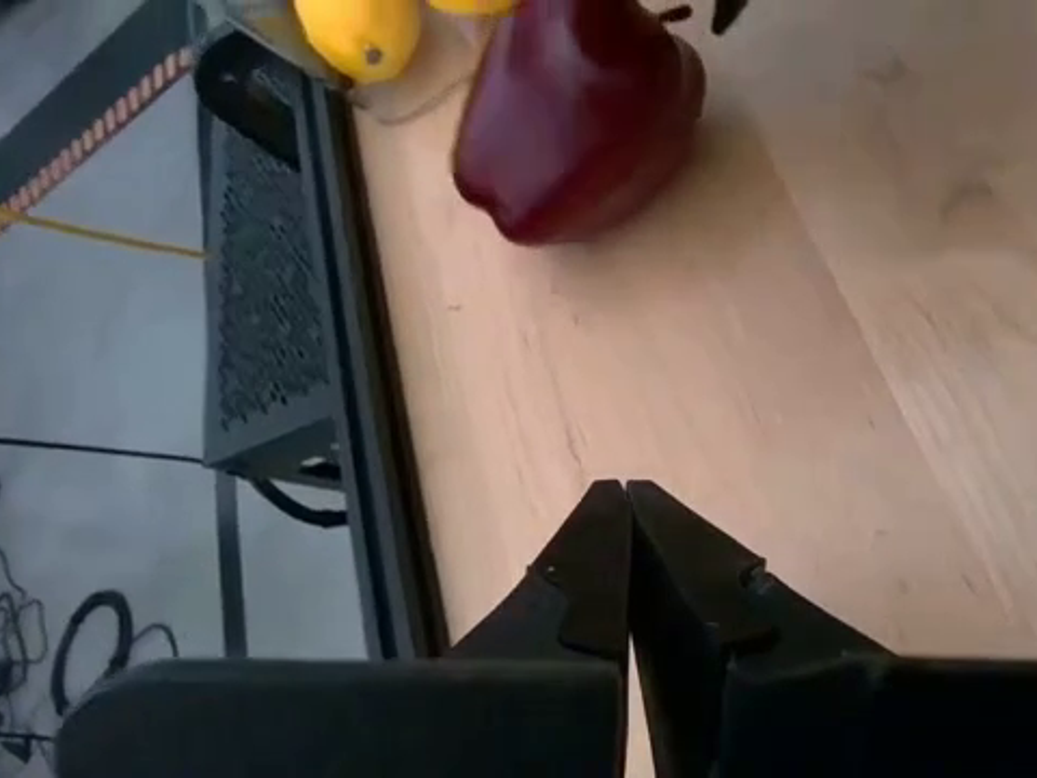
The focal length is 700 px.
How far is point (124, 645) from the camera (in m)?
1.62
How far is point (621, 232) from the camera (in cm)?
24.7
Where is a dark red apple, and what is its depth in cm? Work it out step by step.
Pixel: (586, 100)
Edge pixels: (474, 87), (683, 157)
Size in the image = √((683 - 474)² + (157 - 87)²) = 220 px
Actual size ≈ 6.9 cm
Depth = focal length × actual size / size in the image = 700 × 6.9 / 220 = 22.0 cm
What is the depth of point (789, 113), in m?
0.23
